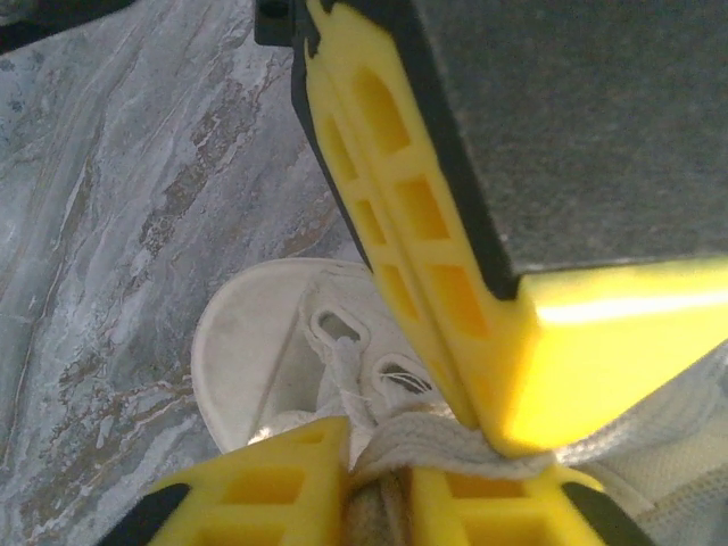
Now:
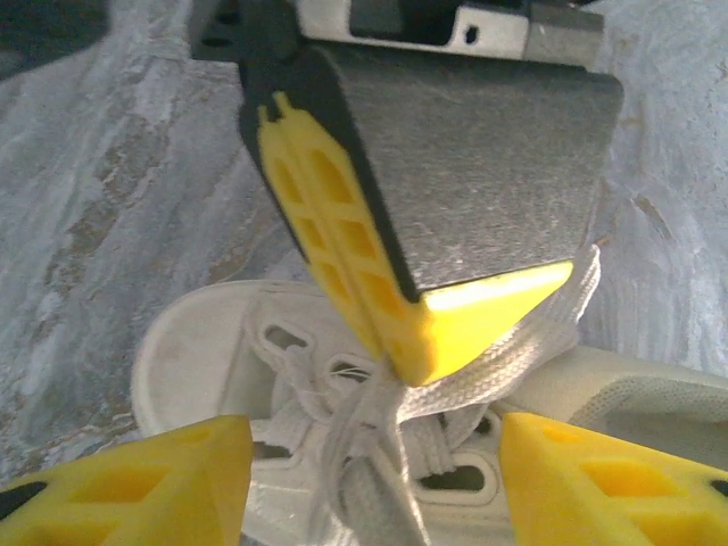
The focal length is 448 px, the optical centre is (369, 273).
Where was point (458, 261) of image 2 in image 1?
moved
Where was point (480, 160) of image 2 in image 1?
moved
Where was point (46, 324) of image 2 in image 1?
[137, 280]
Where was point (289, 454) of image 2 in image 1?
hidden
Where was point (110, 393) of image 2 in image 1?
[183, 352]
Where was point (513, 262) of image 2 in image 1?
moved
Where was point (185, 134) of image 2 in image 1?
[276, 100]
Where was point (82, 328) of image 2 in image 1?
[165, 287]
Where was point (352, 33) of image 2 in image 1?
out of view
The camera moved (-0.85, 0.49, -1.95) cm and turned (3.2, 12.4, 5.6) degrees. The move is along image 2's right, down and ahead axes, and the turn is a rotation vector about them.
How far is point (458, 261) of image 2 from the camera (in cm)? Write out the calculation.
Same point in image 1: it moved, so can't triangulate
Estimated depth: about 7.0 cm
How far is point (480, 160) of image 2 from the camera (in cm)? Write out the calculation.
Same point in image 1: it moved, so can't triangulate
Estimated depth: about 6.8 cm
